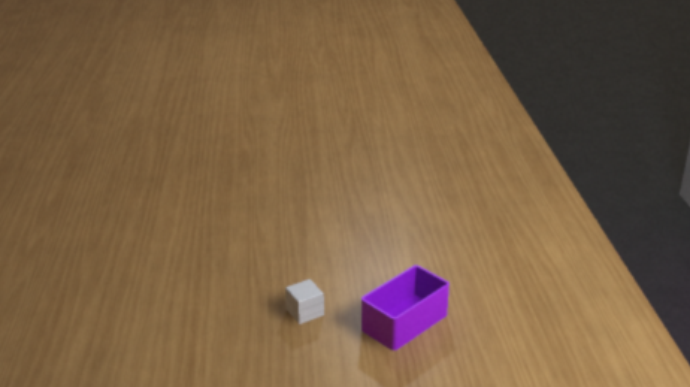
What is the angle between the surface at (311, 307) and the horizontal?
Approximately 89°.
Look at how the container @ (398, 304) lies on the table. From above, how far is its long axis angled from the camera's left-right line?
Approximately 44°.
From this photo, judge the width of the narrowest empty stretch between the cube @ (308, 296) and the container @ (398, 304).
Approximately 0.04 meters.
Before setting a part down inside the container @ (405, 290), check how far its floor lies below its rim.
Approximately 0.04 meters.
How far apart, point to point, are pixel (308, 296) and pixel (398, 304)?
Approximately 0.10 meters.
